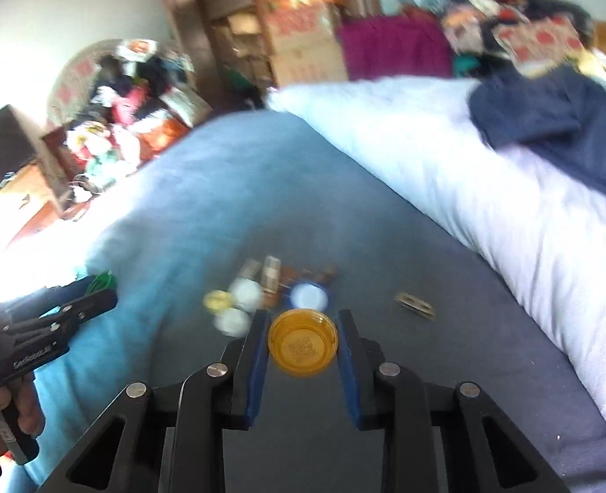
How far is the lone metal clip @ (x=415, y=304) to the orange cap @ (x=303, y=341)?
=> The real-world distance between the lone metal clip @ (x=415, y=304) and the orange cap @ (x=303, y=341) is approximately 0.192 meters.
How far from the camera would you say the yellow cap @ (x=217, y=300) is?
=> The z-distance from the camera to the yellow cap @ (x=217, y=300) is 0.295 meters.
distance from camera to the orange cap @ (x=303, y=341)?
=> The distance from the camera to the orange cap @ (x=303, y=341) is 0.099 meters.
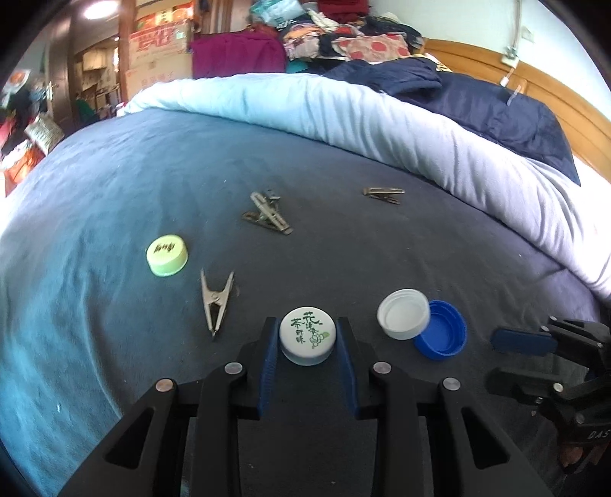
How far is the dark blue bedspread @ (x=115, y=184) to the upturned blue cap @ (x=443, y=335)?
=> The real-world distance between the dark blue bedspread @ (x=115, y=184) and the upturned blue cap @ (x=443, y=335) is approximately 0.384 meters.
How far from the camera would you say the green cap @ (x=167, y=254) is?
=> The z-distance from the camera to the green cap @ (x=167, y=254) is 0.137 meters.
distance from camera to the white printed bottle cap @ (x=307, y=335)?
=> The distance from the camera to the white printed bottle cap @ (x=307, y=335) is 0.104 meters.
